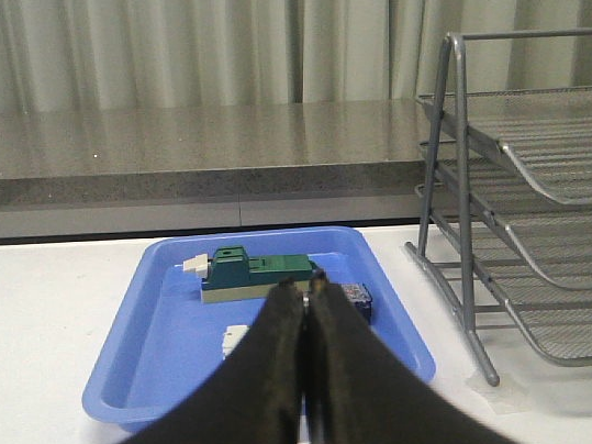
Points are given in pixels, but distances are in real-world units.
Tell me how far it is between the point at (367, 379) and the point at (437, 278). 20.3 inches
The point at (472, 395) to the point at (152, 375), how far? 10.3 inches
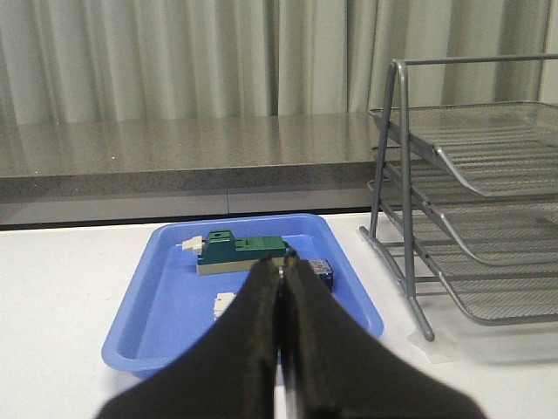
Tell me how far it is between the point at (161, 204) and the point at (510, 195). 22.1 inches
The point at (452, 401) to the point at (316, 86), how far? 50.3 inches
